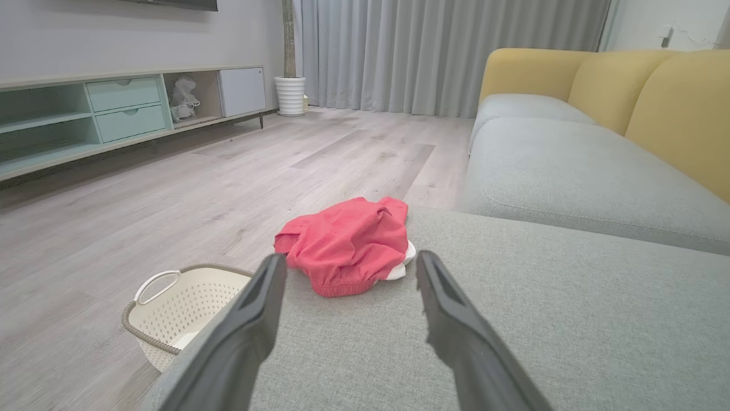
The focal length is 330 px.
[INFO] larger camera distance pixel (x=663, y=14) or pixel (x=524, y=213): pixel (x=663, y=14)
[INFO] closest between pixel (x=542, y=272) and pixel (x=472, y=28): pixel (x=542, y=272)
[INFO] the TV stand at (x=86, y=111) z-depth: 1.5 metres
